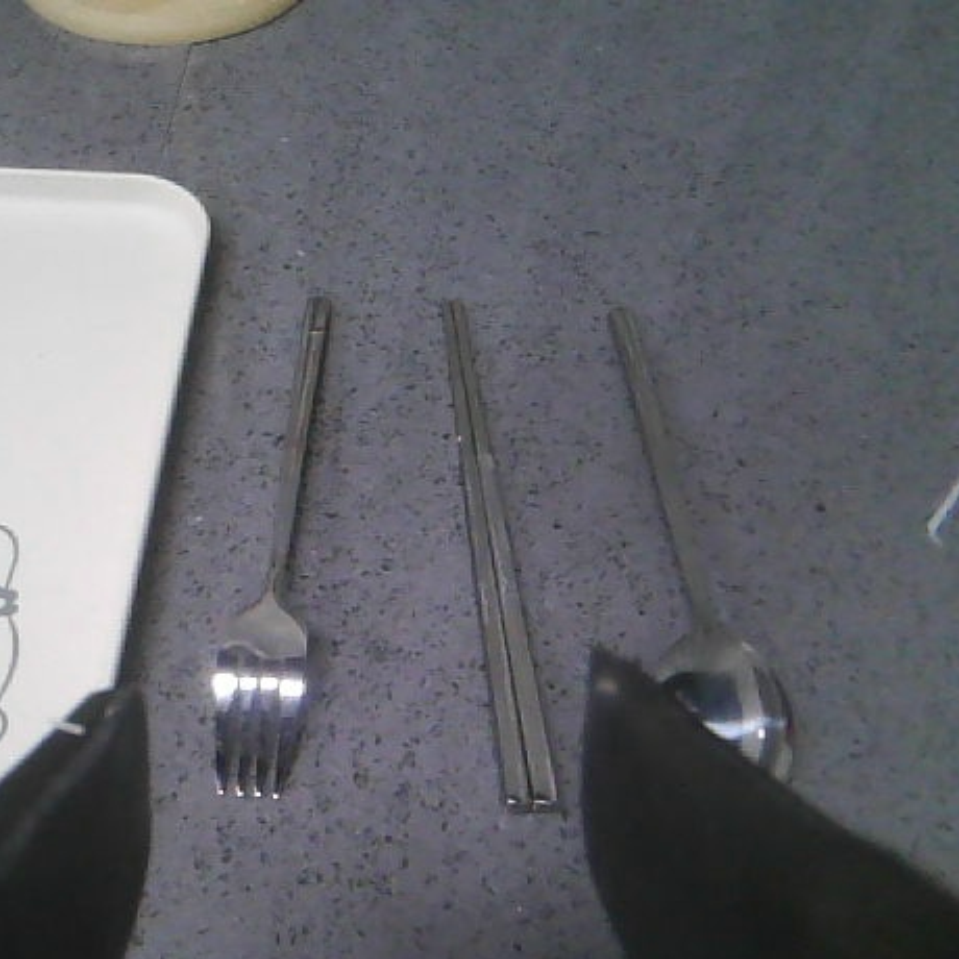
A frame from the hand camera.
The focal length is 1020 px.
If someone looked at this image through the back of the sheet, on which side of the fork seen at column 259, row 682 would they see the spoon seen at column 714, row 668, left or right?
left
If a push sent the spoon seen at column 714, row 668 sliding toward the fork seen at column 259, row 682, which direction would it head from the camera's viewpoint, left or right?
left
